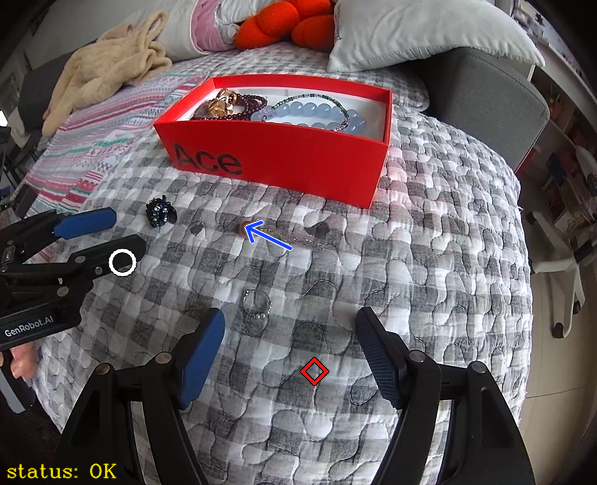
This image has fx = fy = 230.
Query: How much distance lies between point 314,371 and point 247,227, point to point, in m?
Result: roughly 0.095 m
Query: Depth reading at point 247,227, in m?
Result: roughly 0.144 m
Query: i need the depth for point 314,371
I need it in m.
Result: roughly 0.108 m
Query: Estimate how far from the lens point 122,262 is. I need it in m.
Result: roughly 0.116 m
